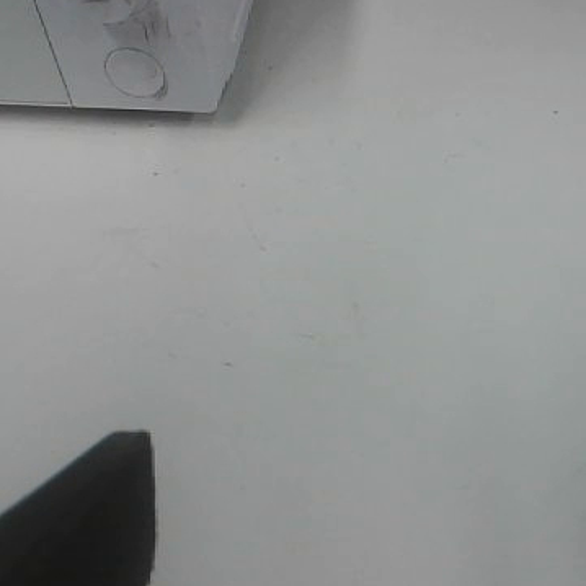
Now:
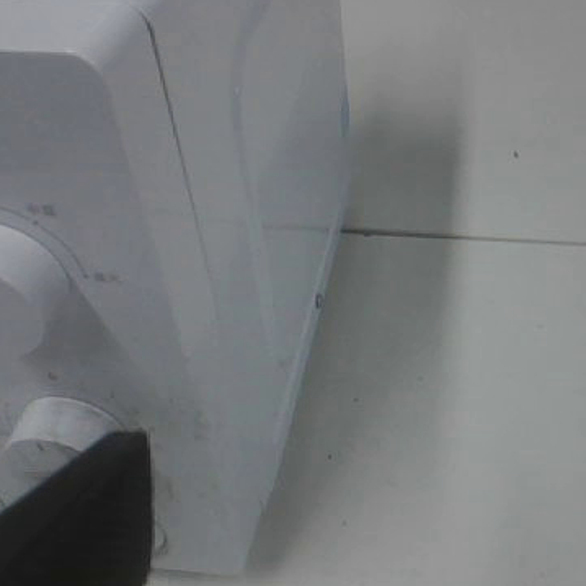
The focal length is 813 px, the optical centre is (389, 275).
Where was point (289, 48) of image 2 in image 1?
out of view
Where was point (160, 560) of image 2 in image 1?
[161, 102]
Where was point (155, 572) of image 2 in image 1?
[156, 124]
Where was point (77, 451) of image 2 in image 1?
out of view
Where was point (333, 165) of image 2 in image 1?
out of view
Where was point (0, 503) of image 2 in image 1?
[53, 53]
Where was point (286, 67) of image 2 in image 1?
out of view
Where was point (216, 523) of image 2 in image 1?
[198, 61]
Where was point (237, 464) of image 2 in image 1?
[210, 23]
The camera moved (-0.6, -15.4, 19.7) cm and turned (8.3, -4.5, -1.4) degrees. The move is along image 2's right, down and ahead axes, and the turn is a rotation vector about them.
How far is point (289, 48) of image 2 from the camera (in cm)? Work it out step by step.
In image 1: out of view, so can't triangulate
Estimated depth ~ 36.4 cm
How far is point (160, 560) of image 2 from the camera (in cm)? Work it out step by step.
In image 1: (161, 102)
Lens distortion: small
Corrected for the turn = (161, 102) rotated by (-8.3, 4.5, 1.4) degrees = (235, 220)
Shift in y = 220 - 560 = -340 px
Pixels from centre = 220 - 275 = -55 px
Depth = (focal length * move down - pixels from centre * move ahead) / shift = (813 * (-15.4) - (-55) * 19.7) / (-340) = (-12520.2 - (-1083.5)) / (-340) = -11436.7 / (-340) = 33.6 cm
